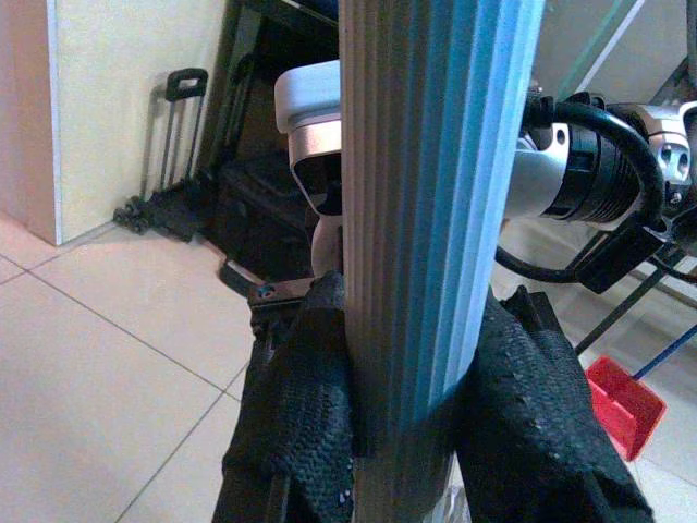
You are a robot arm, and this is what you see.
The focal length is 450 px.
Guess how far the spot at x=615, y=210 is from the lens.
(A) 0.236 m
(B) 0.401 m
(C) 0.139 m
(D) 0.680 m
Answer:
(A) 0.236 m
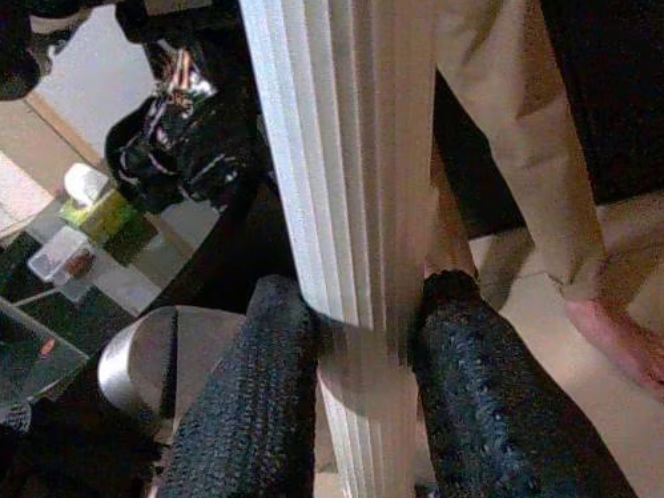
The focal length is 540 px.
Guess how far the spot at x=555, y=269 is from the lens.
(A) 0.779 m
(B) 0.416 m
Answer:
(A) 0.779 m
